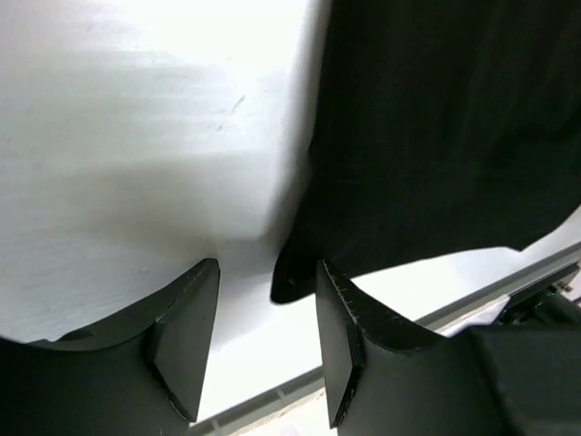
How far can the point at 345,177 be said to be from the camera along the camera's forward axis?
15.1 cm

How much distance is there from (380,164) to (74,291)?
0.123 meters

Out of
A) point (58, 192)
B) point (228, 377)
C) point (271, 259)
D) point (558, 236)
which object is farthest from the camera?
point (558, 236)

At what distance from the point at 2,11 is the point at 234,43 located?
52 mm

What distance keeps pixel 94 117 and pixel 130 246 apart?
0.148 feet

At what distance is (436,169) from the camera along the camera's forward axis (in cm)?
18.1

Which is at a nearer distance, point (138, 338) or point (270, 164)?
point (138, 338)

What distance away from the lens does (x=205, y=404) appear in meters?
0.210

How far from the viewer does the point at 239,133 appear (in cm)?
12.1

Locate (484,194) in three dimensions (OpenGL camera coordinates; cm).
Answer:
(11.4, 1.4, -22.2)

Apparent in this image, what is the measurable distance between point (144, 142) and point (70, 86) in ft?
0.076

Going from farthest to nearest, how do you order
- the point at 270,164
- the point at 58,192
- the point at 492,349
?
the point at 270,164, the point at 58,192, the point at 492,349

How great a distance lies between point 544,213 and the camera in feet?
0.935

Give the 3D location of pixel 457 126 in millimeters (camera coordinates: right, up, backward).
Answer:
(74, 40, -168)

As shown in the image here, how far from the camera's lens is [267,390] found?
24.3cm

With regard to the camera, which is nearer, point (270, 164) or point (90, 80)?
point (90, 80)

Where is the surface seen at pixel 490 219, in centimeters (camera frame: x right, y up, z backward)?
(13.1, -0.1, -24.9)

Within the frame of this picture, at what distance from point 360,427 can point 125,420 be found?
0.145ft

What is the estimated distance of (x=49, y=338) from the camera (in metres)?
0.125

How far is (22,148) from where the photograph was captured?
3.52 inches

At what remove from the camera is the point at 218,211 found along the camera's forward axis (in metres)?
0.134

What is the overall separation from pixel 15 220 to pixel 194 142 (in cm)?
5.3

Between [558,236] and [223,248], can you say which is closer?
[223,248]
